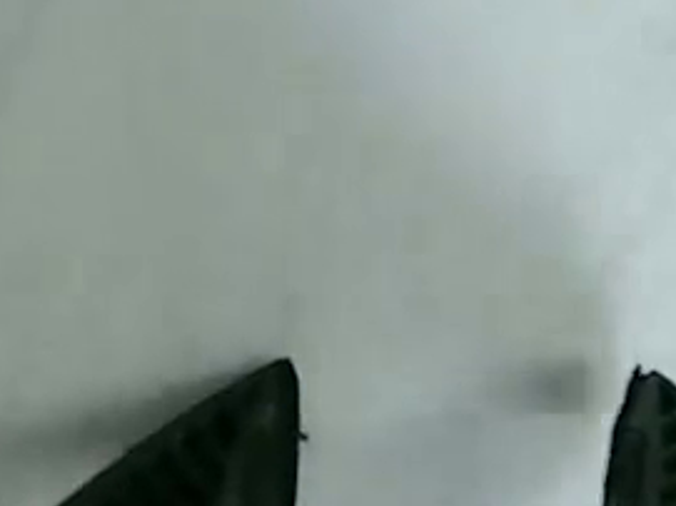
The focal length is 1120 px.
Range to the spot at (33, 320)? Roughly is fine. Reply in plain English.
The spot at (33, 320) is at a depth of 5 inches.
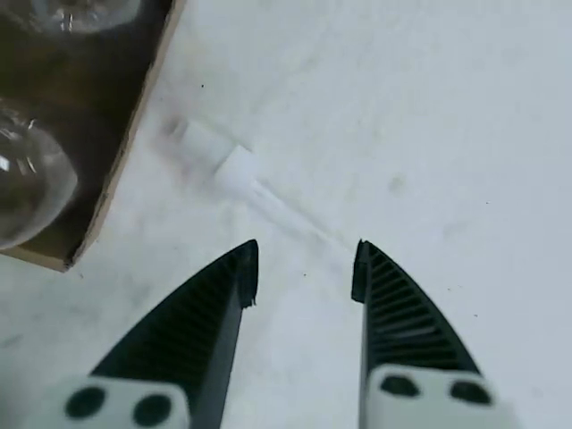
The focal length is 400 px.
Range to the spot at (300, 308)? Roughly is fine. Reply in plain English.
The spot at (300, 308) is at a depth of 9 inches.
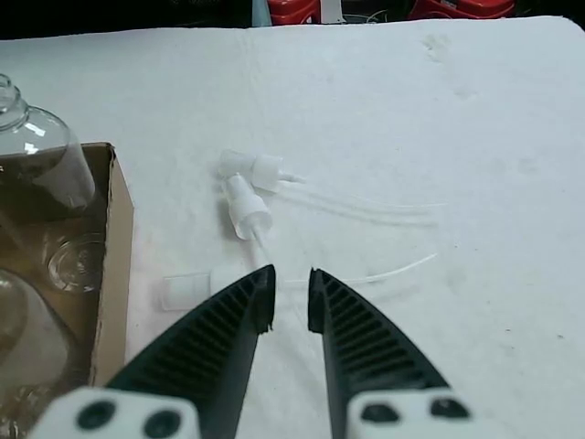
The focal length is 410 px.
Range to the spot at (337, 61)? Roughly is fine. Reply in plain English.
The spot at (337, 61) is at a depth of 15 inches.
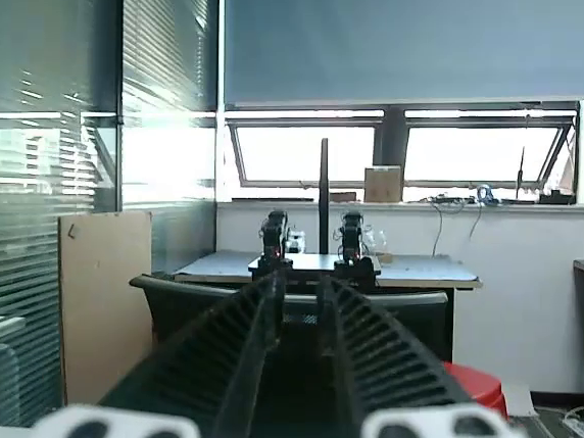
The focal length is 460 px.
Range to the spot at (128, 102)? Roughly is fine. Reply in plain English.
The spot at (128, 102) is at a depth of 62 inches.
